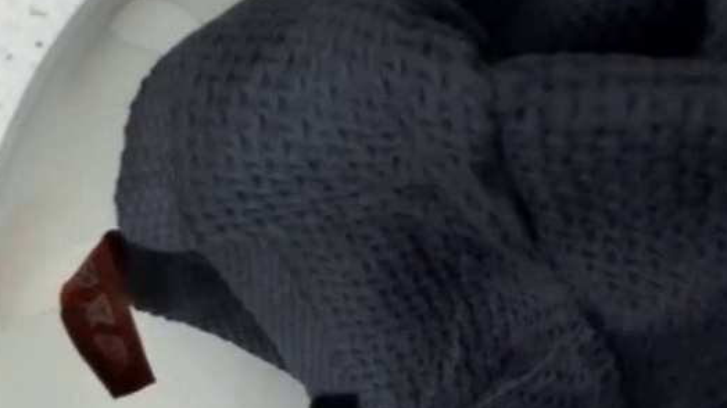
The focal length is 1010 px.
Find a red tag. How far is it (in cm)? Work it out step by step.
Location: (92, 296)
Endpoints: (87, 257), (119, 396)
Span in pixels = √((119 − 87)² + (396 − 257)²) = 143 px
Physical span ≈ 2.9 cm
Distance = focal length × physical span / span in pixels = 1010 × 2.9 / 143 = 20.5 cm
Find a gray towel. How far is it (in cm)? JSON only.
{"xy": [518, 189], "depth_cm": 17.8}
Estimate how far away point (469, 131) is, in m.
0.164
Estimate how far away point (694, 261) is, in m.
0.169
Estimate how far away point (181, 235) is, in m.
0.206
